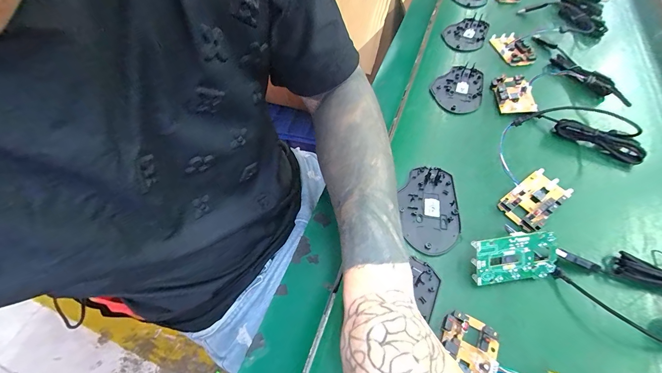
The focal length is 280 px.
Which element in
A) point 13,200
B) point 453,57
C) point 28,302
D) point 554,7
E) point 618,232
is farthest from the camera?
point 28,302

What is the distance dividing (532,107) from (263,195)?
38.5 centimetres

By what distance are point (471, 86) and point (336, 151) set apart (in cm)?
29.9

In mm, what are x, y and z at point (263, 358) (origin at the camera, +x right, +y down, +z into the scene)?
(-58, 148, 243)

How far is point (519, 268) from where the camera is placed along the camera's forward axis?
27.0 cm

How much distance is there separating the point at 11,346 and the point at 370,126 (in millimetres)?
1435

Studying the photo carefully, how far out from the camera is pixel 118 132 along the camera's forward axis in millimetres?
173

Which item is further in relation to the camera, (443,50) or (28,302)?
(28,302)

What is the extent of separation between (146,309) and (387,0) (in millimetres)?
725

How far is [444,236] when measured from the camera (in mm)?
303

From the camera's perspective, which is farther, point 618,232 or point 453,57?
point 453,57

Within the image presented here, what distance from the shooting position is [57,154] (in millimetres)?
147

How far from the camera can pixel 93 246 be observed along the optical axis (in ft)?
0.62

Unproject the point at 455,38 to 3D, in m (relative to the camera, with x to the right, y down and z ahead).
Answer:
(0.229, -0.271, 0.521)

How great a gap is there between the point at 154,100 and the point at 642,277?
0.45 meters

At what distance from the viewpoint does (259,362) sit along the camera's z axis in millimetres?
241

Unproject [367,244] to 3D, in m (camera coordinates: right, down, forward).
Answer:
(0.029, 0.045, 0.223)

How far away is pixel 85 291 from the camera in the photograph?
0.976ft

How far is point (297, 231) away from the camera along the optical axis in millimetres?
422

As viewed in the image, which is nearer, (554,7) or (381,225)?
(381,225)

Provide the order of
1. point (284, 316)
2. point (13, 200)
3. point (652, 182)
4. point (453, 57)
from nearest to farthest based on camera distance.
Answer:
point (13, 200) → point (284, 316) → point (652, 182) → point (453, 57)

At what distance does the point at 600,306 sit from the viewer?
25.7 centimetres

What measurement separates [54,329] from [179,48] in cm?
127.5
